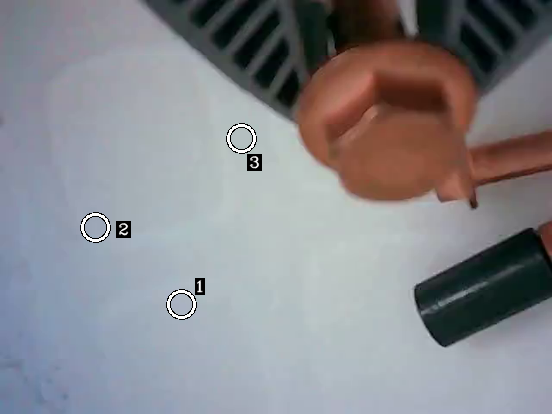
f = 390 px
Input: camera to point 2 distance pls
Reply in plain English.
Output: Point 2 sits about 21.9 centimeters away.
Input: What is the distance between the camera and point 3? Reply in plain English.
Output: Around 23.9 centimeters.
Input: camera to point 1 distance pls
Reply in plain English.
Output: 21.7 centimeters or so.
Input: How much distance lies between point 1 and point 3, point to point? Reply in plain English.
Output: ~10.4 centimeters
